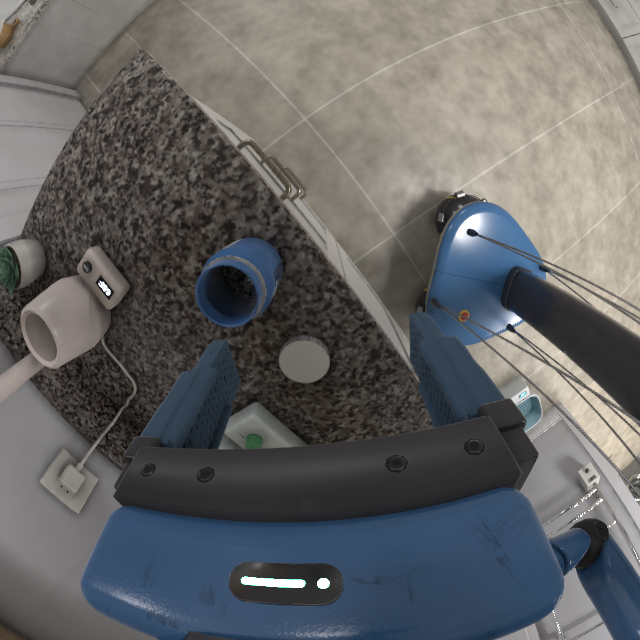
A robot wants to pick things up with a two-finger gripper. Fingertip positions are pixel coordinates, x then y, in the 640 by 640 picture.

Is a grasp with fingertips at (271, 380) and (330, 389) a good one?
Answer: No

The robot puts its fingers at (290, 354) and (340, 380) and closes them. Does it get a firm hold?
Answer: No

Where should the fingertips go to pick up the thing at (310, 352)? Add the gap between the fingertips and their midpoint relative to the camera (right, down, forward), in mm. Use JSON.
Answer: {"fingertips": [[272, 354], [335, 361]], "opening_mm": 90, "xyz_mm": [-22, 53, 413]}

